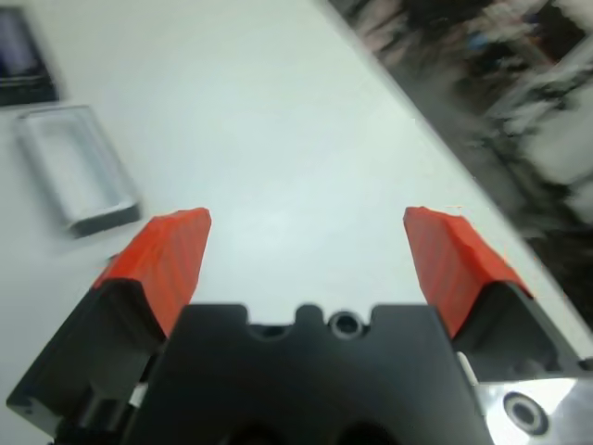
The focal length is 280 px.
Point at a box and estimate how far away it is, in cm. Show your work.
Pixel: (75, 167)
Edges: (45, 108), (109, 228)
Size in the image = sqrt((109 - 45)^2 + (228 - 108)^2) = 136 px
Physical size: about 10.6 cm
Distance from the camera = focal length * physical size / size in the image = 280 * 10.6 / 136 = 21.8 cm
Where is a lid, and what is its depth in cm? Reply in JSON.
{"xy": [25, 57], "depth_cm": 21.3}
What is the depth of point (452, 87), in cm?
281.4
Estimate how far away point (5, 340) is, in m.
0.15
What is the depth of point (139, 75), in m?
0.28
